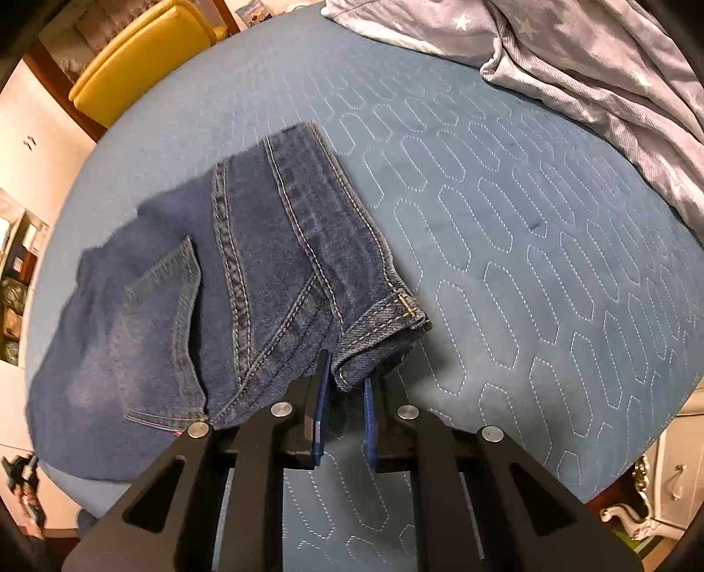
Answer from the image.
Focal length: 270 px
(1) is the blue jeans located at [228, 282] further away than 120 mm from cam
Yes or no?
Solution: Yes.
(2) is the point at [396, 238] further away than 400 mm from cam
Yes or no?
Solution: No.
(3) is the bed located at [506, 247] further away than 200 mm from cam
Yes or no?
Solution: No.
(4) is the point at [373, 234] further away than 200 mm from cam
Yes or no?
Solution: No.
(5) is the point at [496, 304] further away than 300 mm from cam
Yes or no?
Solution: No.
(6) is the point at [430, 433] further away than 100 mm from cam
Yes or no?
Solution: No.
